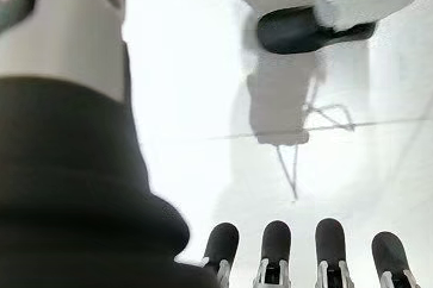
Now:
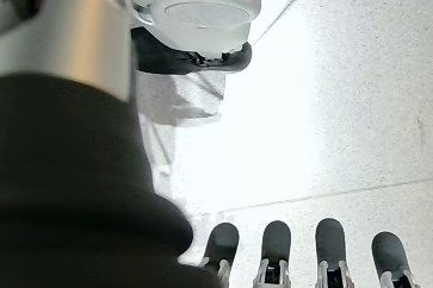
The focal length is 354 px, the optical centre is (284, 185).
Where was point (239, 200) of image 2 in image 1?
[173, 157]
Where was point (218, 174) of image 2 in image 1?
[153, 129]
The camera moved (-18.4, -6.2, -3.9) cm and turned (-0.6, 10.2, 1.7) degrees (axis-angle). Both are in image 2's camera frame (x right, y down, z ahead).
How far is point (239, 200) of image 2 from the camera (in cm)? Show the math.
Same point in image 1: (173, 157)
Lens distortion: small
Corrected for the turn = (173, 157) rotated by (0.6, -10.2, -1.7) degrees = (98, 156)
Parallax in x = 98 − 239 = -141 px
Pixels from centre = 98 − 284 = -186 px
Depth = (focal length × move right − pixels from centre × move ahead) / parallax = (354 × (-18.4) − (-186) × (-3.9)) / (-141) = (-6513.6 − 725.4) / (-141) = -7239 / (-141) = 51.3 cm
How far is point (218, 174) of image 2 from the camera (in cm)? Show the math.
Same point in image 1: (153, 129)
Lens distortion: small
Corrected for the turn = (153, 129) rotated by (0.6, -10.2, -1.7) degrees = (73, 125)
Parallax in x = 73 − 218 = -145 px
Pixels from centre = 73 − 284 = -211 px
Depth = (focal length × move right − pixels from centre × move ahead) / parallax = (354 × (-18.4) − (-211) × (-3.9)) / (-145) = (-6513.6 − 822.9) / (-145) = -7336.5 / (-145) = 50.6 cm
